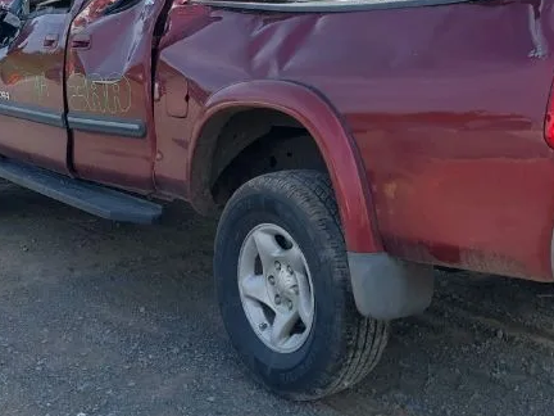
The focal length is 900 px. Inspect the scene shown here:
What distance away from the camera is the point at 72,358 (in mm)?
3981

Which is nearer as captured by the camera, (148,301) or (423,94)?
(423,94)

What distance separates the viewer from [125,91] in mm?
4374

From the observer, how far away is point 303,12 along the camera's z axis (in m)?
3.36

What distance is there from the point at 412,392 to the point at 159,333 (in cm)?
127

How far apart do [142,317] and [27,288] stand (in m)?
0.82

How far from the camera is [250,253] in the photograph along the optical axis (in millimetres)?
3649

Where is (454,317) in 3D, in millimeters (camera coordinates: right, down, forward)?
(831, 514, 4221)

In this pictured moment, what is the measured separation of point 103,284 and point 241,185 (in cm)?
134

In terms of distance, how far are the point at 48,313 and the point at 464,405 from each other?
2.13 metres

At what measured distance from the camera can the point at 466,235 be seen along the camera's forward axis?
2807 mm

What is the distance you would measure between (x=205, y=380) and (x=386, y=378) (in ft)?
2.37

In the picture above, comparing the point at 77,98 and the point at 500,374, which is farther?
the point at 77,98

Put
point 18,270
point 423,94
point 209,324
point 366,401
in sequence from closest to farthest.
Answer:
point 423,94
point 366,401
point 209,324
point 18,270

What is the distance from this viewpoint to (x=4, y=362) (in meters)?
3.97

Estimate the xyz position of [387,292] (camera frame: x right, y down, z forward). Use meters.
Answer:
(0.37, 0.28, 3.05)

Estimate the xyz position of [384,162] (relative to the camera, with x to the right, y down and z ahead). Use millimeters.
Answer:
(357, -151, 3000)

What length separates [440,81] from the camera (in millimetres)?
2782

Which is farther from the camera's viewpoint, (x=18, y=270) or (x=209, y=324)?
(x=18, y=270)

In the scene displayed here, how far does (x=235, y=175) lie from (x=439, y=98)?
1.56m

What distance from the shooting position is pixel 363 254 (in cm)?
306

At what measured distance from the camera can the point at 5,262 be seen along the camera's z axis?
17.6 ft

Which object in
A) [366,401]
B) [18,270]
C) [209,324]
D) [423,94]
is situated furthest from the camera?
[18,270]
